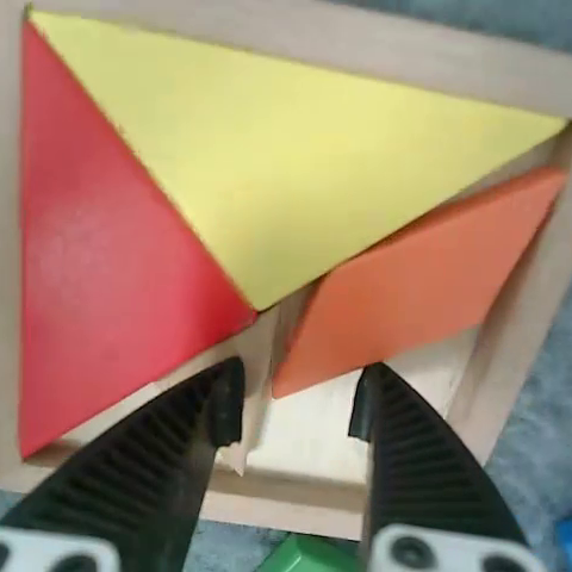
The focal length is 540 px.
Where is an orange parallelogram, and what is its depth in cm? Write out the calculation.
Pixel: (420, 287)
Endpoints: (274, 370), (549, 214)
Span in the image = √((549 - 274)² + (370 - 214)²) = 316 px
Real span ≈ 7.7 cm
Distance = focal length × real span / span in the image = 540 × 7.7 / 316 = 13.2 cm
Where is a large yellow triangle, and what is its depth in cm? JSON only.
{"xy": [288, 167], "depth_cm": 12.4}
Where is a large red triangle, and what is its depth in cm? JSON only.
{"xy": [99, 287], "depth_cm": 14.3}
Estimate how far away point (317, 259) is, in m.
0.13
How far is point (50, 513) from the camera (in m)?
0.08
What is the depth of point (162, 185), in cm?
12.7
